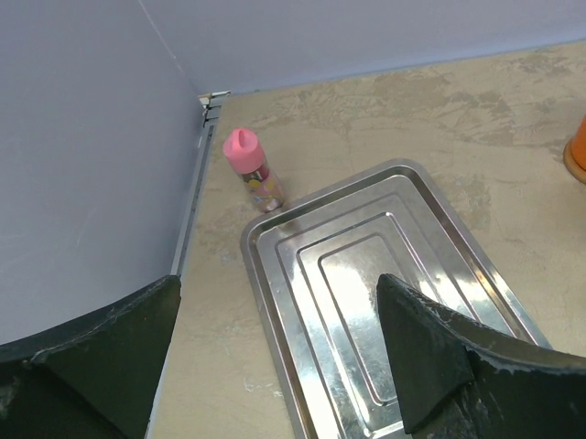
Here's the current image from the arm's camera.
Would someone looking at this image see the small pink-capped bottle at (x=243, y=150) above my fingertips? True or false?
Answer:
True.
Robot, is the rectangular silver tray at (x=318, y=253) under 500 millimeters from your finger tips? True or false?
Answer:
True.
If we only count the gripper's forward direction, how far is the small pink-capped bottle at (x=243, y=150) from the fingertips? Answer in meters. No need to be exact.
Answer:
0.24 meters.
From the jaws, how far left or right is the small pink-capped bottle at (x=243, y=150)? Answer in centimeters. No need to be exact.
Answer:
5 centimeters to the left.
